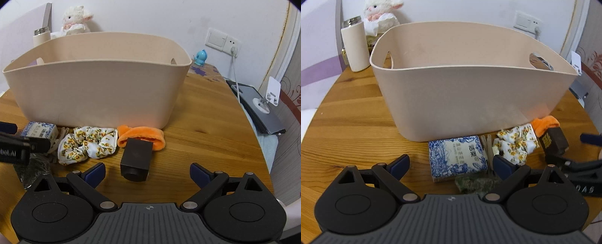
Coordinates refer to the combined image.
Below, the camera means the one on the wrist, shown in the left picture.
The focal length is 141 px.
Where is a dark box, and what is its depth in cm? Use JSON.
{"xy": [136, 158], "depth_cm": 15.2}
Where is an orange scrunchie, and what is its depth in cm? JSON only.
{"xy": [141, 136], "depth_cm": 18.0}
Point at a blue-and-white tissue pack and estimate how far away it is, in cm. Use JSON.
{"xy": [40, 130], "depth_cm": 16.2}
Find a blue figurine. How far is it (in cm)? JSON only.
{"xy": [201, 57], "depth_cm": 48.1}
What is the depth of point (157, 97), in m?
0.158
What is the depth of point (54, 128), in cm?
17.7
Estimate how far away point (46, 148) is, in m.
0.142
